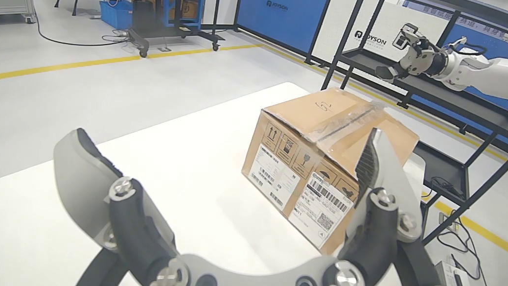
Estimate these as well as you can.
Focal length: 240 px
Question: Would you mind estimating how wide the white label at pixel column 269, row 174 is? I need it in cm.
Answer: 9.8 cm

